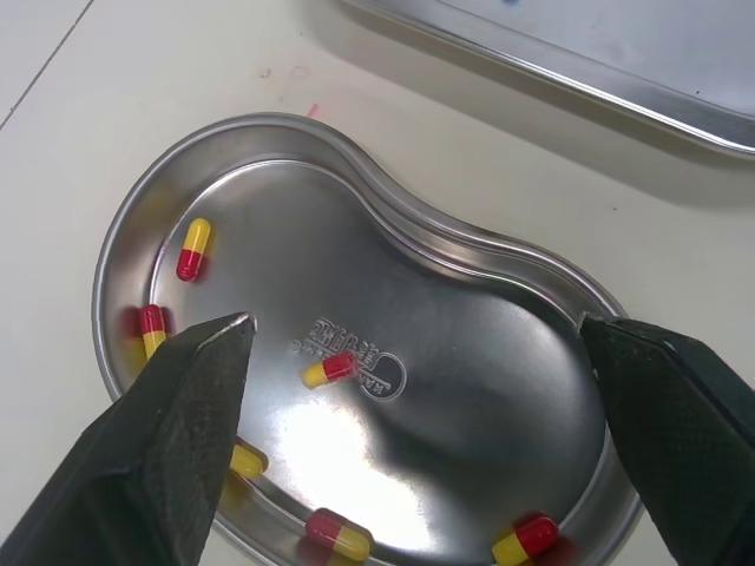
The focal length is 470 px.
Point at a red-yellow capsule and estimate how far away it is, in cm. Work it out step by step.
Pixel: (197, 236)
Opposite edges: (185, 279), (202, 218)
Size in pixels = √((202 - 185)² + (279 - 218)²) = 63 px
Physical size ≈ 2.3 cm
Distance = focal length · physical size / size in pixels = 470 · 2.3 / 63 = 17.2 cm
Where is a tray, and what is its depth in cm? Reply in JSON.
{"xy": [467, 429], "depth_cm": 14.4}
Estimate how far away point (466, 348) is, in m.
0.148
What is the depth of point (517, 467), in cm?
13.8
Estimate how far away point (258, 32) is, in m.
0.193
